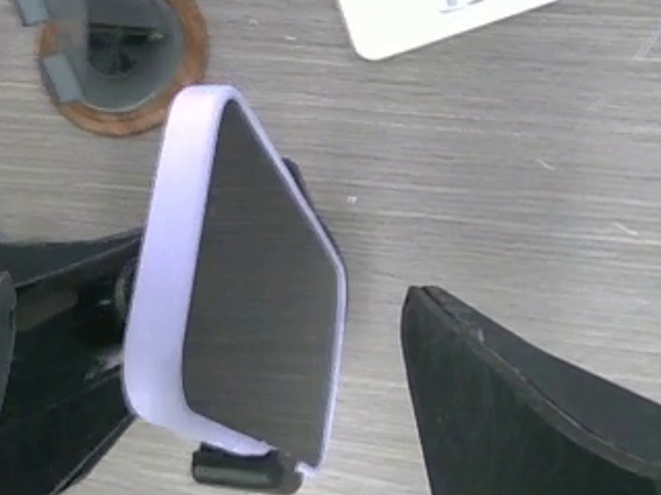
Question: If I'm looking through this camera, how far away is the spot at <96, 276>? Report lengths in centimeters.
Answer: Roughly 24.3 centimeters.

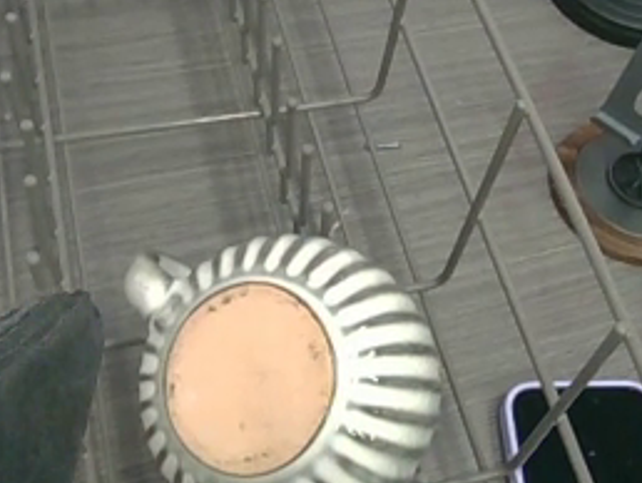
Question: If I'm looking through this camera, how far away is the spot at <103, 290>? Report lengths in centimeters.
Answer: Roughly 45.5 centimeters.

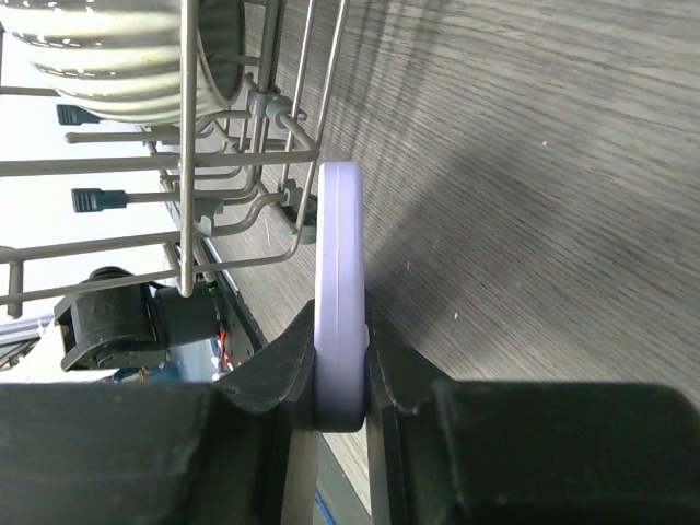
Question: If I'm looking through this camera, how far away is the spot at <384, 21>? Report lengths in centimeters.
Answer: Roughly 18.8 centimeters.

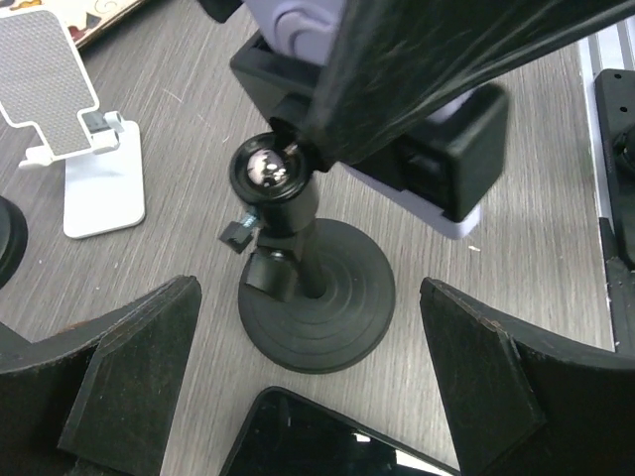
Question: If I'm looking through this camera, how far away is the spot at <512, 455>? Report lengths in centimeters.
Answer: Roughly 8.3 centimeters.

